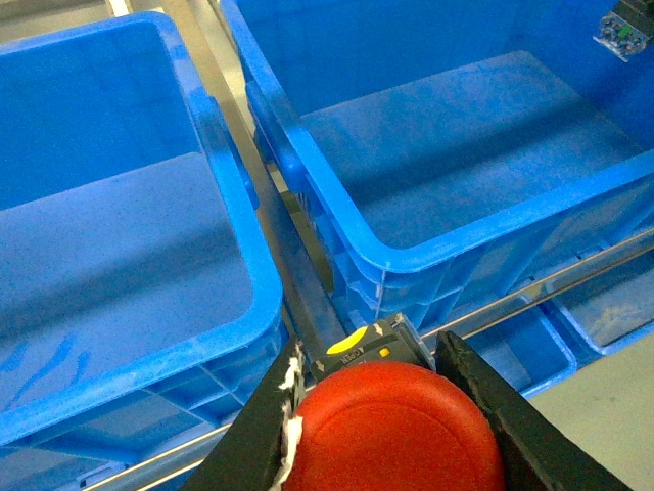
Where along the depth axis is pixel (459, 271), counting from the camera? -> 27.2 centimeters
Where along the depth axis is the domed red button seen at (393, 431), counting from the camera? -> 6.8 centimeters
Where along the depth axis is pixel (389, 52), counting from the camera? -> 49.3 centimeters
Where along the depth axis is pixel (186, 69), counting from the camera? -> 32.2 centimeters
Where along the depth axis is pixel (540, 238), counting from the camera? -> 29.1 centimeters
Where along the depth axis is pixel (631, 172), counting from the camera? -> 25.9 centimeters
